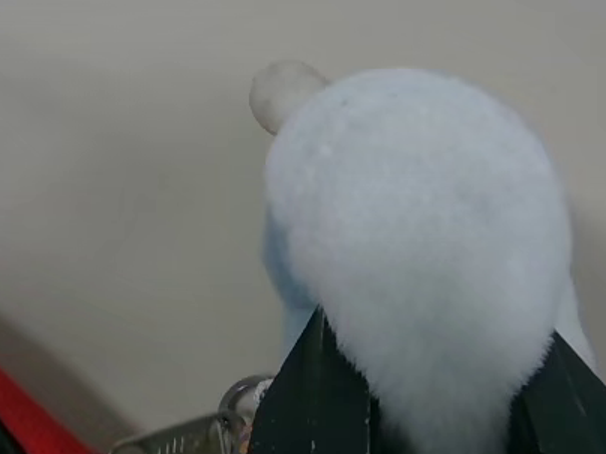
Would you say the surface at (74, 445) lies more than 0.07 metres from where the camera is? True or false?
true
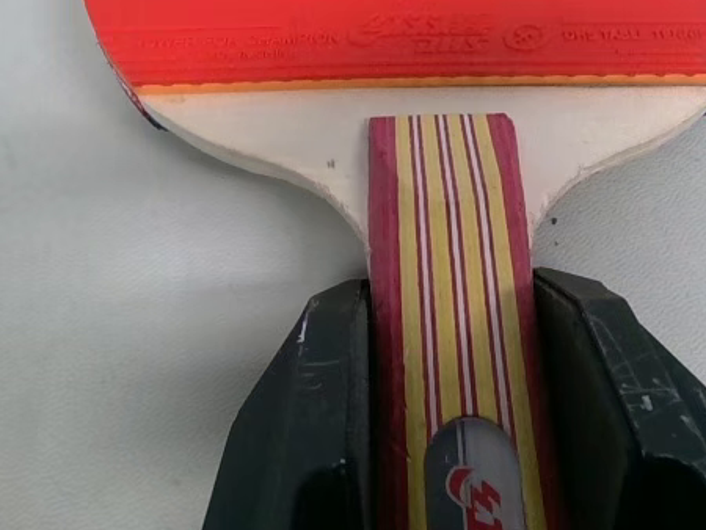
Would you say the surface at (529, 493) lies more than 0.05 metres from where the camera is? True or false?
true
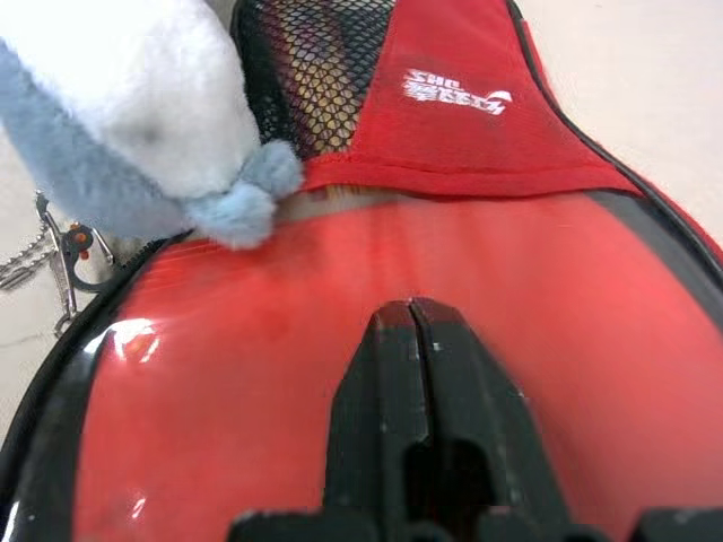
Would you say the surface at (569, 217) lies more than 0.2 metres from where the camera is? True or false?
false
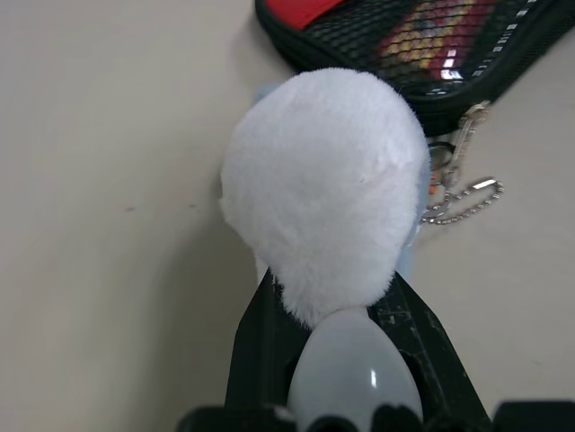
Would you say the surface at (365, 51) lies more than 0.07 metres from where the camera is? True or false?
true
